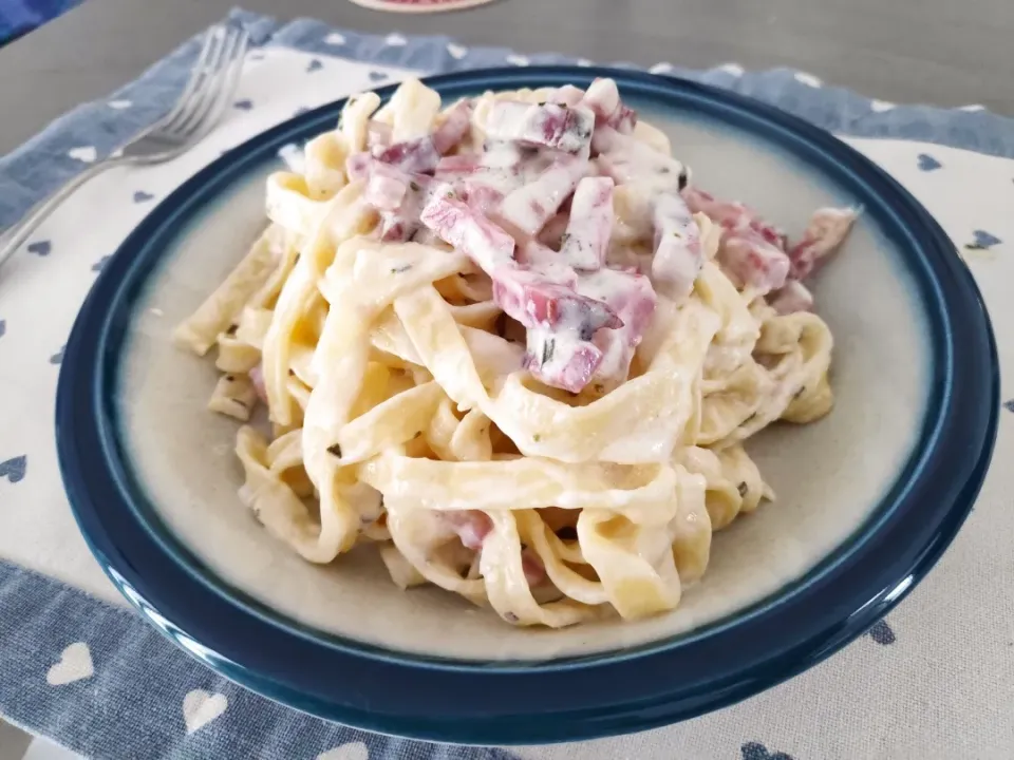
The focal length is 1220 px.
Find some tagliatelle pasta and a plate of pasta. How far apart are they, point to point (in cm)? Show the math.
Tagliatelle pasta: pixel (513, 354), depth ≈ 36.5 cm
Plate of pasta: pixel (526, 403), depth ≈ 33.9 cm
Offset across the image ≈ 1.5 cm
Depth offset = 36.5 - 33.9 = 2.6 cm
Distance = √(offset across the image² + depth offset²) = √(1.5² + 2.6²) = 3.0 cm
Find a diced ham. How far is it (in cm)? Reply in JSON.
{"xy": [549, 303], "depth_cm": 33.5}
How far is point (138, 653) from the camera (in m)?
0.366
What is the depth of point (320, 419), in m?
0.366
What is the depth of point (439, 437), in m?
0.372
